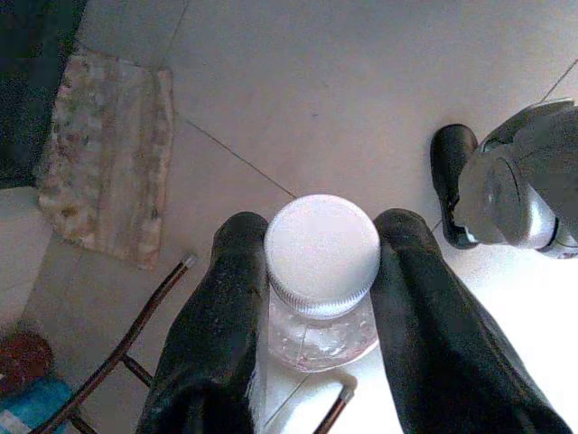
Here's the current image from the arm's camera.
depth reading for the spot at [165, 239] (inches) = 30.8
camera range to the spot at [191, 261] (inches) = 30.1
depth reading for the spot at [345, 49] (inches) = 23.3
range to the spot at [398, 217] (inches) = 3.7
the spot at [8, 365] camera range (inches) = 33.5
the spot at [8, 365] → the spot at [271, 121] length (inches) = 32.9
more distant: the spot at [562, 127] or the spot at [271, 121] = spot at [271, 121]
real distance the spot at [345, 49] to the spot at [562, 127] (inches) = 17.2
